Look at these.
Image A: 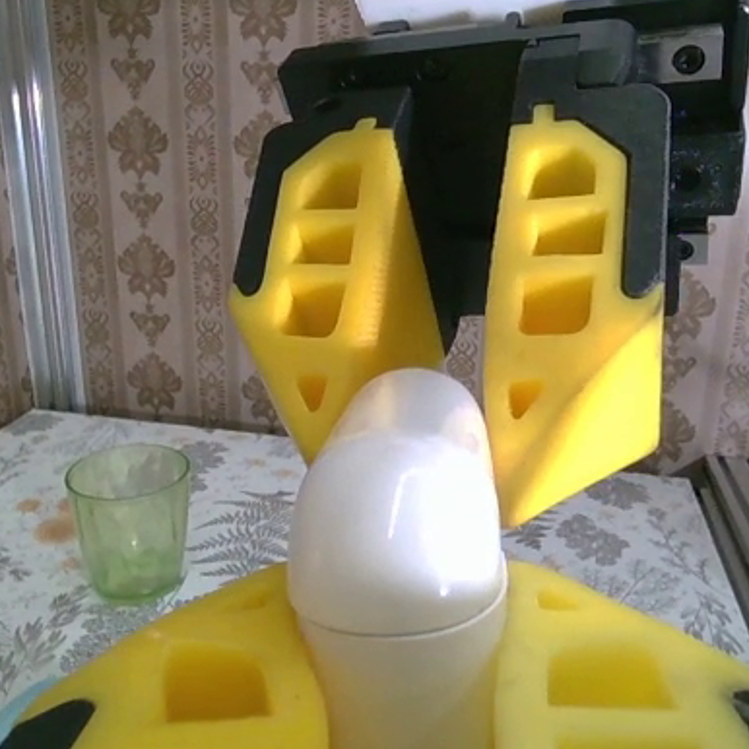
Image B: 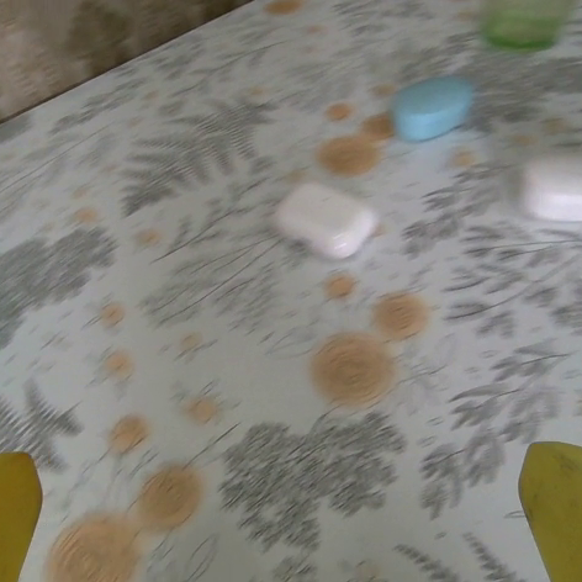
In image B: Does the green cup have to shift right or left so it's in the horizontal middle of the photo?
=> left
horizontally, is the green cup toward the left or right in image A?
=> left
